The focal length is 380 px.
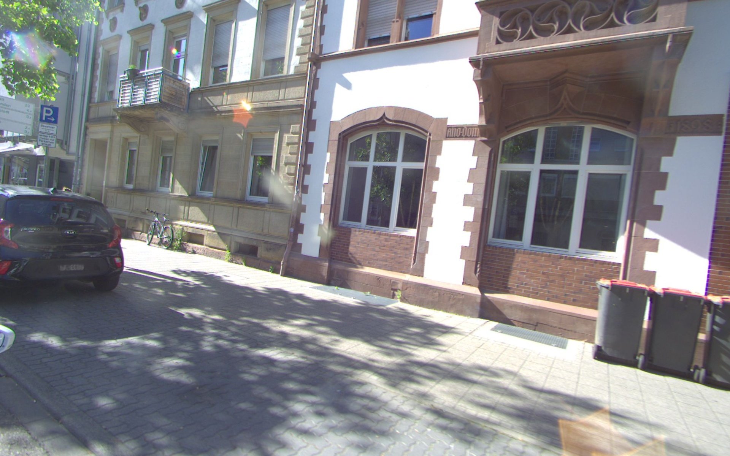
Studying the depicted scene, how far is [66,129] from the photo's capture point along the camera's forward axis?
16351 mm

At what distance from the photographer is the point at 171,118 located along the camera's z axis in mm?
11303

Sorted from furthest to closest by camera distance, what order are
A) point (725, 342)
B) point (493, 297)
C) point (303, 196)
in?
point (303, 196) > point (493, 297) > point (725, 342)

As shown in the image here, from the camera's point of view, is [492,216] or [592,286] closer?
[592,286]

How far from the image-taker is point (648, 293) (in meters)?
4.79

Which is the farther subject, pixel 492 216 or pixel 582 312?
pixel 492 216

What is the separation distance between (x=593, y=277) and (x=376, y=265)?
13.1 feet

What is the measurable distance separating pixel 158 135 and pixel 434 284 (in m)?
10.8

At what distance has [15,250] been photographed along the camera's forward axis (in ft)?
15.4

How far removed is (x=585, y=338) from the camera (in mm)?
5901

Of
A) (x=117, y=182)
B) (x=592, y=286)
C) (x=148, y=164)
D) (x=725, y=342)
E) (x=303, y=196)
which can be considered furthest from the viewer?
(x=117, y=182)

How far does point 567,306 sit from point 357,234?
14.1 feet

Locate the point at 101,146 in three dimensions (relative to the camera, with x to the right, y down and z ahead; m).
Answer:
(-11.00, -3.65, 15.56)

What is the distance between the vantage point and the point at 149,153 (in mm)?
12927

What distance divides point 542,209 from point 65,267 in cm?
760

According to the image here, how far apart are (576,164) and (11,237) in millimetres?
8196

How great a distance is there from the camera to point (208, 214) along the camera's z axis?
11.0m

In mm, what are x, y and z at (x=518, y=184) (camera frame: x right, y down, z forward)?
(4762, -1606, 11760)

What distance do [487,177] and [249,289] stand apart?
16.2ft

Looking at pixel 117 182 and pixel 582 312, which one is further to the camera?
pixel 117 182

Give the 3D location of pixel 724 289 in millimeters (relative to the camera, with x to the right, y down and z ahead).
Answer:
(4832, 666, 5069)

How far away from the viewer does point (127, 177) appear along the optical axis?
1417 centimetres

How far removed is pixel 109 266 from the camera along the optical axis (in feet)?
18.5
